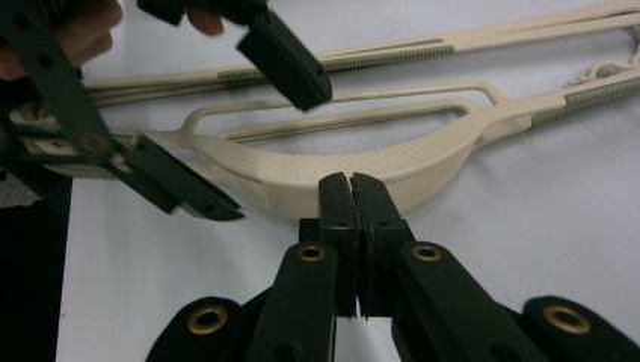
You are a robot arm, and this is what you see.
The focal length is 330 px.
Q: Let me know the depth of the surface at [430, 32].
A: Approx. 9.3in.
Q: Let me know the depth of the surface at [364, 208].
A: Approx. 3.1in.
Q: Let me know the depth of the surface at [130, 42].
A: Approx. 10.5in.
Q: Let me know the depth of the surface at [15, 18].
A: Approx. 3.4in.
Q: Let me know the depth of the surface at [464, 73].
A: Approx. 8.3in.
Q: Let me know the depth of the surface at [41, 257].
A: Approx. 10.4in.
